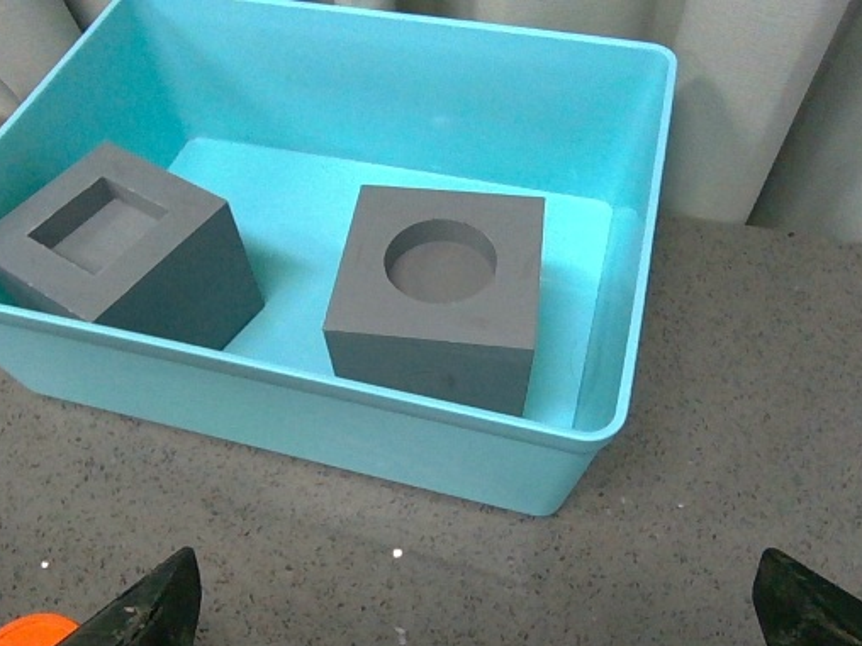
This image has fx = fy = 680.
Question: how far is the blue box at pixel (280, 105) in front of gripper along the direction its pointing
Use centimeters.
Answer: 40.3 cm.

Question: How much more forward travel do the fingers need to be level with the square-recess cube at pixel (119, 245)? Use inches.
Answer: 10.1 in.

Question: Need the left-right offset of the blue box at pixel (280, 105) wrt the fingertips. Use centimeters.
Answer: Left by 9.2 cm.

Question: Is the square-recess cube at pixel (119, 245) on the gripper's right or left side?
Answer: Left.

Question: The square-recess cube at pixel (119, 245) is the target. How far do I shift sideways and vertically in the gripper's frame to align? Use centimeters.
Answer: Left by 15.3 cm, down by 2.5 cm.

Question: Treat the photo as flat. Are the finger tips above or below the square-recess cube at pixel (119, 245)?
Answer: Below.

